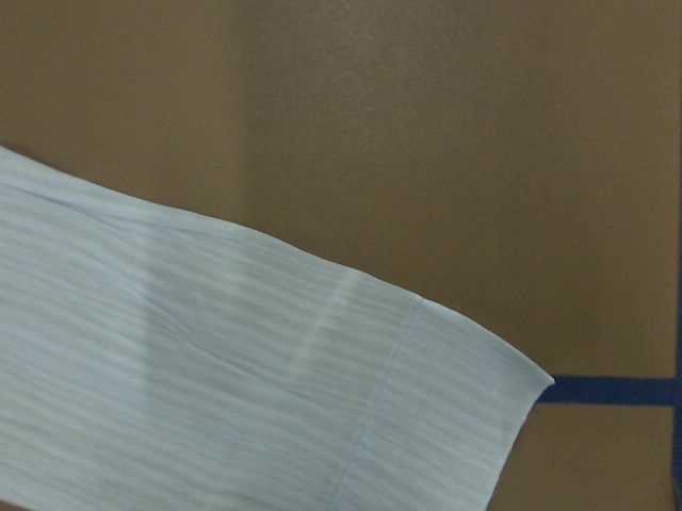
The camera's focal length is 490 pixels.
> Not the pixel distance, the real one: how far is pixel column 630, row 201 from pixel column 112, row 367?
19.0 cm.
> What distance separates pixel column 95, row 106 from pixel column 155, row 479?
13.3 cm.
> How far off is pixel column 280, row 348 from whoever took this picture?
17.2 cm.
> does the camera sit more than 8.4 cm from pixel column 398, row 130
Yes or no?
Yes.
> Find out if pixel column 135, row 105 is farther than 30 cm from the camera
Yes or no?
No.
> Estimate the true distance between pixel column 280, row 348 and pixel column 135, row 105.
10.0 cm.
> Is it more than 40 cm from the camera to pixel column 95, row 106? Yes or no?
No.
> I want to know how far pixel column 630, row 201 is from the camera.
17.2 cm.
